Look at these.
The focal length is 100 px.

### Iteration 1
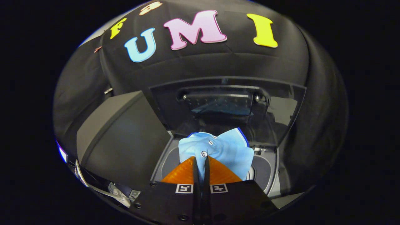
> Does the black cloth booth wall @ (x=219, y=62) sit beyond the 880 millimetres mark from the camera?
No.
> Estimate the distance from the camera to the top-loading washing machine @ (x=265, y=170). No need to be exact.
220 millimetres.
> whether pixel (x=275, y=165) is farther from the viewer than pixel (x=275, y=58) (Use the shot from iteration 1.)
No.

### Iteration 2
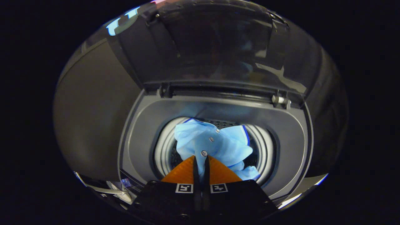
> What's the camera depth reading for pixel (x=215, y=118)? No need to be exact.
213 millimetres.

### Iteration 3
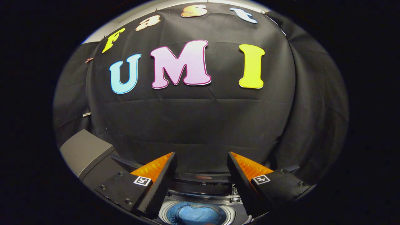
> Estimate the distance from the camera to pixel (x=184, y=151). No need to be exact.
728 millimetres.
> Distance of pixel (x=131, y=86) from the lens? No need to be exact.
550 millimetres.
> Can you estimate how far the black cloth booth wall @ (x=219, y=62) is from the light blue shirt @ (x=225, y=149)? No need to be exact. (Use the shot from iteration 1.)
647 millimetres.
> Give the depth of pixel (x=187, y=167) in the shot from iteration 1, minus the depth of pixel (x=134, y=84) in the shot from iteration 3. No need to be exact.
-438 millimetres.
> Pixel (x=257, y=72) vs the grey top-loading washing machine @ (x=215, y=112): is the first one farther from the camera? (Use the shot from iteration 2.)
No.
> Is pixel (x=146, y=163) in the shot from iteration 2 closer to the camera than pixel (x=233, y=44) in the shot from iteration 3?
Yes.
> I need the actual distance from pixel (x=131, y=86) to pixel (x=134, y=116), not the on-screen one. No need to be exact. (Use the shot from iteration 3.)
243 millimetres.
